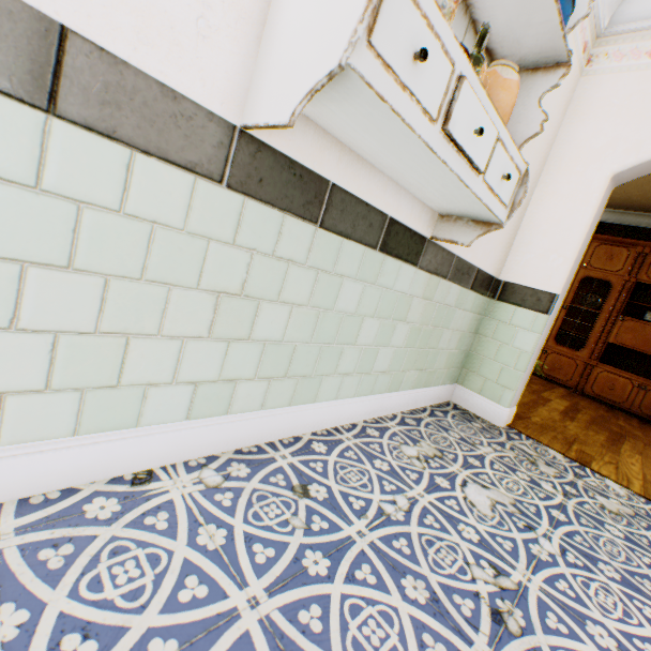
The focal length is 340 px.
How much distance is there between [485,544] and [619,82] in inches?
124

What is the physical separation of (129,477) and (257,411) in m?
0.49

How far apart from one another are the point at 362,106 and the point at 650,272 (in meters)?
6.47

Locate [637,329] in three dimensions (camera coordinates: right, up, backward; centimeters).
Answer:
(483, -5, -521)

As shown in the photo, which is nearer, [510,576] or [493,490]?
[510,576]

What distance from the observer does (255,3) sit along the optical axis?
90 cm

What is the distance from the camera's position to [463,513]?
1.47 m

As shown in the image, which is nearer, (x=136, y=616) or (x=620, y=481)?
(x=136, y=616)

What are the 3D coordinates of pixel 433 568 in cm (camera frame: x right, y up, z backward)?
(35, -80, -113)

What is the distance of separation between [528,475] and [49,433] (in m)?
2.31

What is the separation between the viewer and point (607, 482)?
232cm

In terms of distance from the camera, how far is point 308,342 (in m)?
1.50

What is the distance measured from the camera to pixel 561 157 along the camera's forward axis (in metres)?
2.58

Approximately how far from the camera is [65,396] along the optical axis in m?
0.93

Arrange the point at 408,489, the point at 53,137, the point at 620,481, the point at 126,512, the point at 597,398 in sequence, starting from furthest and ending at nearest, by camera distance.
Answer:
the point at 597,398 > the point at 620,481 > the point at 408,489 > the point at 126,512 > the point at 53,137

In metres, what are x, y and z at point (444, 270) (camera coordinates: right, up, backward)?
(0.75, 0.35, -2.13)

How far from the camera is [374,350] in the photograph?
1.89 m

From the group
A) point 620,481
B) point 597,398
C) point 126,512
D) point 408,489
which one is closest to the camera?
point 126,512

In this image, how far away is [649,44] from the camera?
2.27 meters

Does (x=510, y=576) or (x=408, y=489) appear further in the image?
(x=408, y=489)

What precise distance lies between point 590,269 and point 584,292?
502 mm

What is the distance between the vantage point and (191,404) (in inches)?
47.4

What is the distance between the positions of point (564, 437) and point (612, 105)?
2.65m
